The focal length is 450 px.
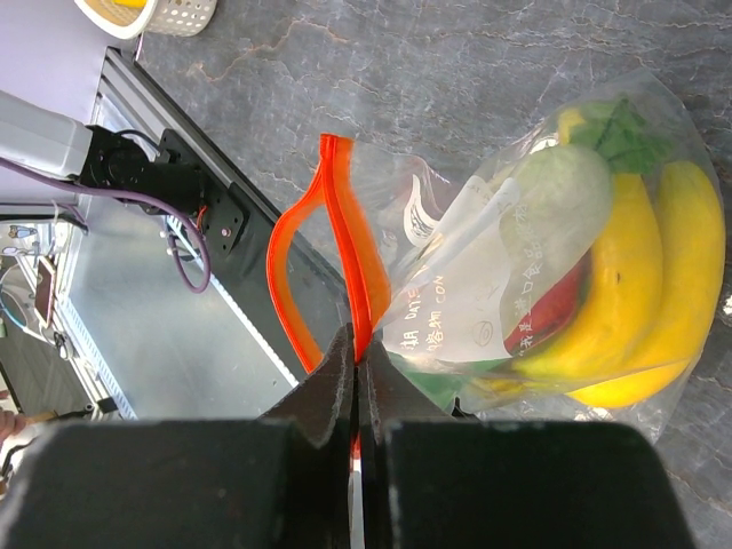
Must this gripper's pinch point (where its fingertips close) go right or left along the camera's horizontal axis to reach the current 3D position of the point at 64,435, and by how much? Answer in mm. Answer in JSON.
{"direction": "left", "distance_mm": 21}

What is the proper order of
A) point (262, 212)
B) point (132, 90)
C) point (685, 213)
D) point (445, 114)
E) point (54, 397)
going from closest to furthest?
point (685, 213), point (445, 114), point (262, 212), point (132, 90), point (54, 397)

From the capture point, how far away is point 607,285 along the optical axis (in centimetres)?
19.7

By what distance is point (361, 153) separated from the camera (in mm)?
416

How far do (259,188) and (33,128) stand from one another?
212 millimetres

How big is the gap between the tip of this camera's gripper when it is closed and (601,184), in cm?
13.0

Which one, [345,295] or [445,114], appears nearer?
[445,114]

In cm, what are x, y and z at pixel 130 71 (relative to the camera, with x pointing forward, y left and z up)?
(64.7, 34.0, 29.9)

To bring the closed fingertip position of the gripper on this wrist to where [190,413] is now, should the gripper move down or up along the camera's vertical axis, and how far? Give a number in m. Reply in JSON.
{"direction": "down", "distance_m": 0.179}

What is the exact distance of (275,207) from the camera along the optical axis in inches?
19.68

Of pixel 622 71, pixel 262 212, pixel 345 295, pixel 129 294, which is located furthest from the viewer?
pixel 129 294

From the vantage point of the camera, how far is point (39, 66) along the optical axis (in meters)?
0.642

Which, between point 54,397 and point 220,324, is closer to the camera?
point 220,324

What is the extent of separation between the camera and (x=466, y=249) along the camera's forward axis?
18.2 centimetres

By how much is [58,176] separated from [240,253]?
19.6 cm

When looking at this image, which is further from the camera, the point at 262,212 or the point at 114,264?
the point at 114,264

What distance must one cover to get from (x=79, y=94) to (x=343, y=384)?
2.664 feet

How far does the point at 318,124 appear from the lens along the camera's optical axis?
17.52 inches

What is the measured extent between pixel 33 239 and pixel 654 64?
95.7 cm

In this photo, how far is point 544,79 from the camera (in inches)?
12.43

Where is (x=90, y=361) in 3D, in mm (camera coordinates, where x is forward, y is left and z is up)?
(837, 515, -163)

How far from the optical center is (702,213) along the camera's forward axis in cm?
22.4

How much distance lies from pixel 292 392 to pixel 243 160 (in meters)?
0.472

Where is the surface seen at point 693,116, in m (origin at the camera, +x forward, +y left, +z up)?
(0.268, -0.200, 0.097)

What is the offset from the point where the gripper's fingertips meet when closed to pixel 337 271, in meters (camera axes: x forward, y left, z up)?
(0.304, 0.024, 0.025)

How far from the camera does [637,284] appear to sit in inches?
7.83

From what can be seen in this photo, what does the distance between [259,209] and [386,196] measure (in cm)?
17.8
